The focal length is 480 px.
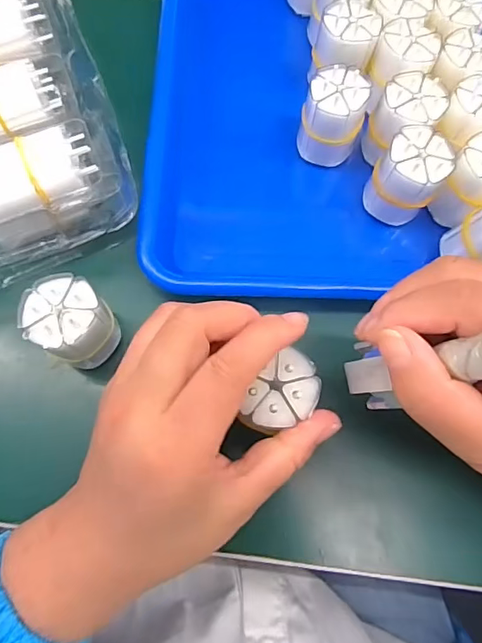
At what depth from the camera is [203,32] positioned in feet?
1.118

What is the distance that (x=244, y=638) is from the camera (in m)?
0.329

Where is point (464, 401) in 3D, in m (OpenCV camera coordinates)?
(0.080, 0.026, 0.176)

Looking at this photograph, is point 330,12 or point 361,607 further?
point 361,607

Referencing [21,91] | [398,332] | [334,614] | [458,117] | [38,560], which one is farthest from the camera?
[334,614]

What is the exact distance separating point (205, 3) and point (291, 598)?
1.446 ft

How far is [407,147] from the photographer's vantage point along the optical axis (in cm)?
26.4

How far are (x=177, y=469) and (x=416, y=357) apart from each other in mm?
98

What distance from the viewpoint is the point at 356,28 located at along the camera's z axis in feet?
0.942

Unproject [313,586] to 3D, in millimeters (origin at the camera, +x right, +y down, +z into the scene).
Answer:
(51, 183, 364)

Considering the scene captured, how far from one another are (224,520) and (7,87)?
0.250 m

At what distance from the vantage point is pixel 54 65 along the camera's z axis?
280 mm

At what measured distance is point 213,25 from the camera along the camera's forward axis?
1.132 feet

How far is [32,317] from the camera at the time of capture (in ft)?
0.782

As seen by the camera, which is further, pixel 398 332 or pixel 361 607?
pixel 361 607

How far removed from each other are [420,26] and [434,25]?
12 mm

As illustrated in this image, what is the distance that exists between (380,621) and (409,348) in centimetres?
31.3

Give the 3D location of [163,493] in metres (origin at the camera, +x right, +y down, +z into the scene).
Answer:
(-0.030, 0.063, 0.191)

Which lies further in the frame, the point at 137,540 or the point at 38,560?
the point at 38,560

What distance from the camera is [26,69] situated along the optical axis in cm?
25.9

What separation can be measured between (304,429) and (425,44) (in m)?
0.249

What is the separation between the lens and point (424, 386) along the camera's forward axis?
17.6 centimetres

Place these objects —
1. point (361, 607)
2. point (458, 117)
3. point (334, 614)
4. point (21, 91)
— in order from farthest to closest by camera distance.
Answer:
point (361, 607) → point (334, 614) → point (458, 117) → point (21, 91)
